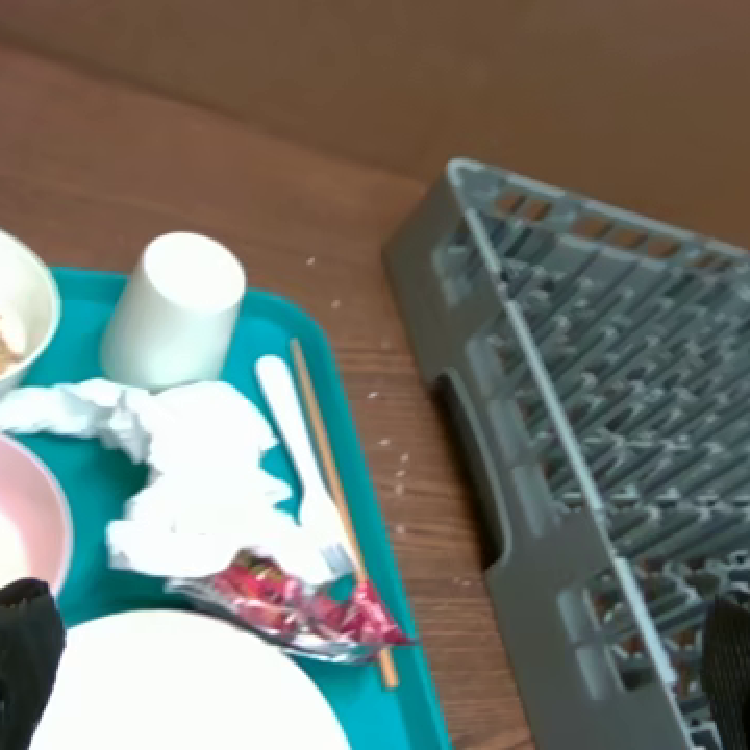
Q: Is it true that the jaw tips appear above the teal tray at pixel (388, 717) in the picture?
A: yes
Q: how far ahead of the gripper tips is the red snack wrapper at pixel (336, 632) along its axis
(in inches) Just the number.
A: 7.0
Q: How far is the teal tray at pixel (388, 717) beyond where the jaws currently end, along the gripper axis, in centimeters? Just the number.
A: 17.5
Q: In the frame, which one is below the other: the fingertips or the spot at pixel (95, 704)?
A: the spot at pixel (95, 704)
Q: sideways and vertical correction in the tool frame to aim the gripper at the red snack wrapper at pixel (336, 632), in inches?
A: 0.9 left and 7.6 down
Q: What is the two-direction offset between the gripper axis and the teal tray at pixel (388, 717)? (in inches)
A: 0.1 right and 10.0 down
